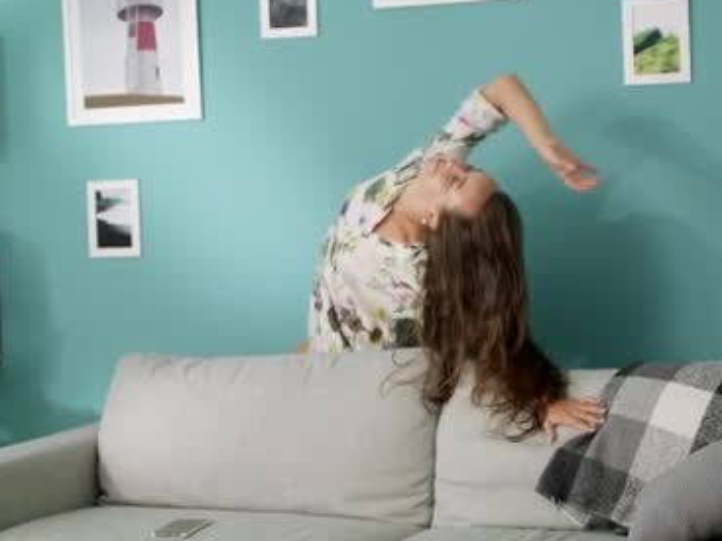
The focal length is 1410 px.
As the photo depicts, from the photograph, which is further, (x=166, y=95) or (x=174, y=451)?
(x=166, y=95)

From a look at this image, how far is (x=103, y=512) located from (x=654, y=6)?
1.97 m

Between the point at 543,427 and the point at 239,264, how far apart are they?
1.38m

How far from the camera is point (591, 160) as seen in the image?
3.90 meters

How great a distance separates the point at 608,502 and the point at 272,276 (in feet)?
5.00

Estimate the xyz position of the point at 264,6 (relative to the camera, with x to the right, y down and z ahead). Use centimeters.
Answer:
(-29, -79, 424)

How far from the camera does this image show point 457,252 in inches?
134

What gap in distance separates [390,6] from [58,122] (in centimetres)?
119

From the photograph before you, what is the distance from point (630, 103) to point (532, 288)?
1.93 feet

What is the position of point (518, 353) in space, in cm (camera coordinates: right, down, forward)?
(38, 20, 339)

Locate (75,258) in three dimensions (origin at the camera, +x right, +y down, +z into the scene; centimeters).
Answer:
(-91, -4, 456)

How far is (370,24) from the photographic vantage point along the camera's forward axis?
4116mm

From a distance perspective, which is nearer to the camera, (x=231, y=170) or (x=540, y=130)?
(x=540, y=130)

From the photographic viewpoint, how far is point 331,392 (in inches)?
140

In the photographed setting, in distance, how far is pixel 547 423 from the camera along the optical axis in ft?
10.8

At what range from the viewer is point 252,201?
4314mm

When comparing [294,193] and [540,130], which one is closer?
[540,130]

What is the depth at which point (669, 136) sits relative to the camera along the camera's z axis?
3811mm

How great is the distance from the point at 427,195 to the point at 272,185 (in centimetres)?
88

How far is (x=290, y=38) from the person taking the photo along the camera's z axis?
13.9 ft

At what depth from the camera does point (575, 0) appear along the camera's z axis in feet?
12.8
